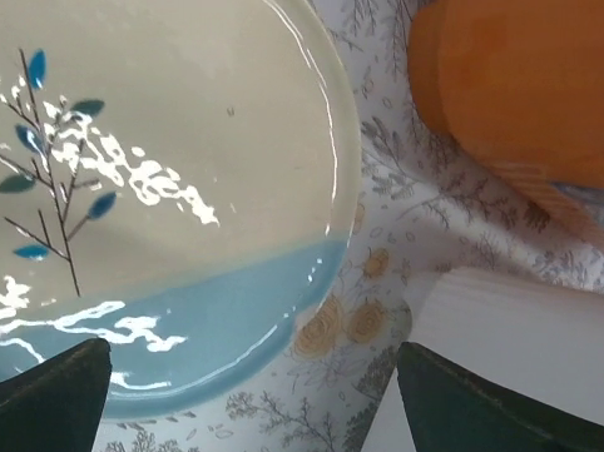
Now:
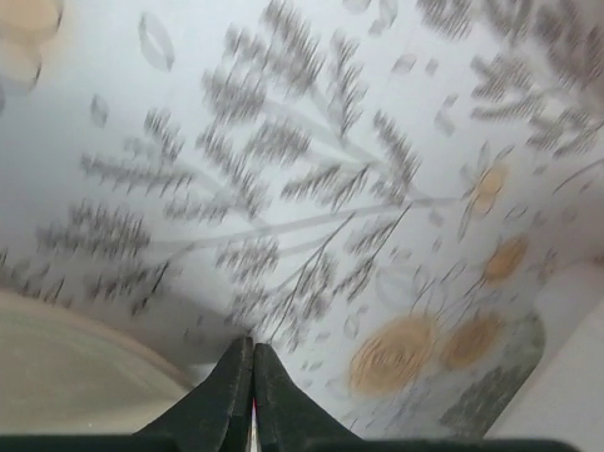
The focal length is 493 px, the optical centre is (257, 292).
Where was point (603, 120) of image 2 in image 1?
[414, 180]
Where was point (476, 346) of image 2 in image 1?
[371, 326]
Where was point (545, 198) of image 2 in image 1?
[392, 224]
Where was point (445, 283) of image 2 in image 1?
[341, 275]
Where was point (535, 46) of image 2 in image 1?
[365, 140]
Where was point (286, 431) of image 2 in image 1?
on the gripper
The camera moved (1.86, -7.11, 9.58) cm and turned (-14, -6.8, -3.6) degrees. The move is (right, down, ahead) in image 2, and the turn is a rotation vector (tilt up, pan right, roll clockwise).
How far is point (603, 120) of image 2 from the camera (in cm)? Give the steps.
In image 1: (414, 180)
Lens distortion: too large to triangulate
Depth by eye ≈ 16.4 cm
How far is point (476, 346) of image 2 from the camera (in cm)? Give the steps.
In image 1: (371, 326)
Lens distortion: small
Corrected for the turn = (371, 326) rotated by (14, 6.8, 3.6) degrees = (438, 213)
Parallax in y = 213 - 346 = -133 px
Pixels from centre = 213 - 292 = -79 px
Depth = (focal length * move down - pixels from centre * move ahead) / parallax = (493 * (-7.11) - (-79) * 9.58) / (-133) = (-3505.23 - (-756.82)) / (-133) = -2748.41 / (-133) = 20.7 cm
